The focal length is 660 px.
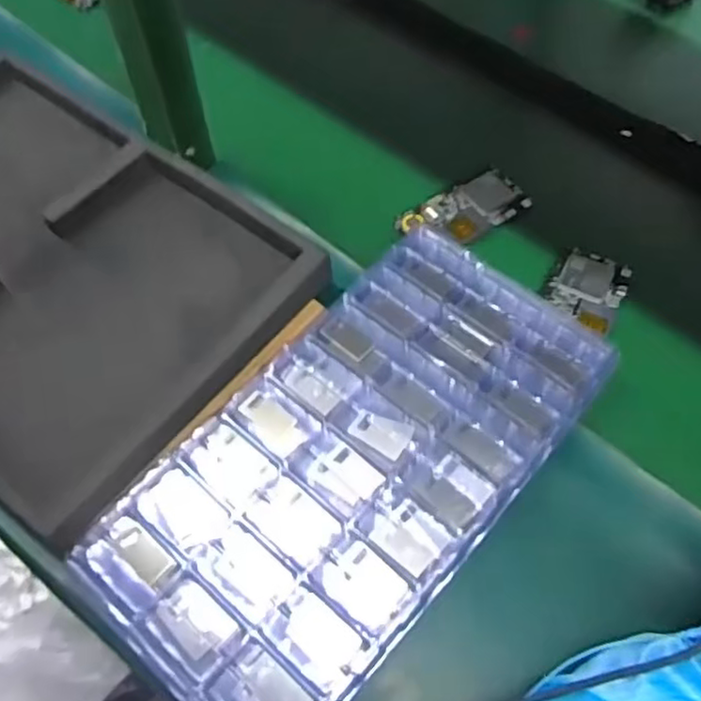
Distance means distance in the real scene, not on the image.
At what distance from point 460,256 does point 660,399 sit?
0.21m

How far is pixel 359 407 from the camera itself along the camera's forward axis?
0.51 meters

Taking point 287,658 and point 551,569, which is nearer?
point 287,658

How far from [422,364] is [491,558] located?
0.16m

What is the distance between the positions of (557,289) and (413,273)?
0.431 feet

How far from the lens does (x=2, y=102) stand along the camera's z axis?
26.63 inches

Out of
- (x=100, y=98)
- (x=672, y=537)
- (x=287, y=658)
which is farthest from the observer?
(x=100, y=98)

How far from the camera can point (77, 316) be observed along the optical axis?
54.5 centimetres

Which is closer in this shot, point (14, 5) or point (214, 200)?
point (214, 200)

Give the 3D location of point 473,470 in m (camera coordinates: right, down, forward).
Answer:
(0.090, 0.089, 0.480)

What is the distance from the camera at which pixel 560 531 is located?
501mm

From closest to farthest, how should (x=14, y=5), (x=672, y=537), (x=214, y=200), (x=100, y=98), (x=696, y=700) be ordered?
(x=696, y=700), (x=672, y=537), (x=214, y=200), (x=100, y=98), (x=14, y=5)

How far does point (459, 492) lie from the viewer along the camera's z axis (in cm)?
47.0

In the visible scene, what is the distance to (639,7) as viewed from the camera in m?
0.81

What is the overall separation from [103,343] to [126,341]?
0.69 inches

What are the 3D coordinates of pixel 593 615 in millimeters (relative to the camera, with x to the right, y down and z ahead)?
(184, 201, 485)

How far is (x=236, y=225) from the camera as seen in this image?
59.2cm

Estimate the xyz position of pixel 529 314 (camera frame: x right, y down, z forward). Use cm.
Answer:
(14.6, -2.9, 53.5)

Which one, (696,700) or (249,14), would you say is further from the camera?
(249,14)

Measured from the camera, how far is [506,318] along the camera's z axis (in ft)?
1.77

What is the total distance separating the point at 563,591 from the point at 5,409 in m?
0.45

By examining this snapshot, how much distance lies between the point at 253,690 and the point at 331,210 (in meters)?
0.44

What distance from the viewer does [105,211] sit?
59.5 cm
